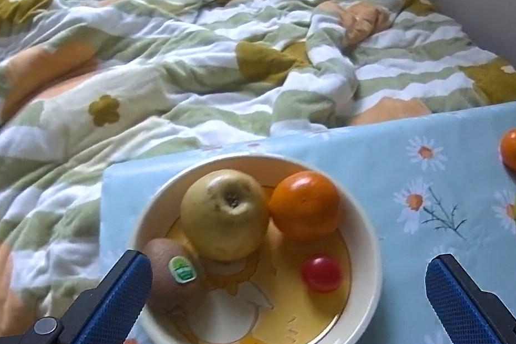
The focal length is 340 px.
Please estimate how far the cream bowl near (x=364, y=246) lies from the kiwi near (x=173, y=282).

152 millimeters

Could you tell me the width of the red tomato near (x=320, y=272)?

30 millimeters

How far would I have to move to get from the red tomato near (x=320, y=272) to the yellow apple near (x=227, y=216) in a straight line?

82 millimeters

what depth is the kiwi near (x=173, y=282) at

217 millimeters

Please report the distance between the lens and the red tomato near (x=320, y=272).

248 millimeters

